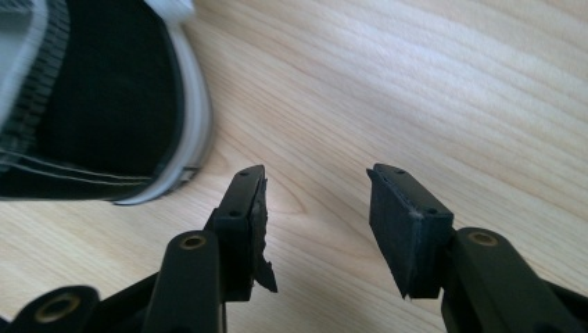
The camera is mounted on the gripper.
The estimated depth of the spot at pixel x=111, y=185 from the camera is 9.0 centimeters.
From where the picture was taken, the spot at pixel x=530, y=176 is about 13.0 centimeters away.
Weighing the spot at pixel x=260, y=52 against the spot at pixel x=248, y=268 for camera distance, the nearer is the spot at pixel x=248, y=268.
From where the picture was taken, the spot at pixel x=301, y=103 is about 13.6 centimeters away.
From the lens, the spot at pixel x=554, y=246 is about 13.0 centimeters away.
The direct distance between the spot at pixel x=554, y=246 and the spot at pixel x=248, y=268 works out to 13.7 centimeters.
The camera's distance to the spot at pixel x=140, y=292 comes out to 6.2 centimeters.
Measured in 3D, the distance from the spot at pixel x=260, y=52 to the spot at pixel x=140, y=292 is 11.0 centimeters.
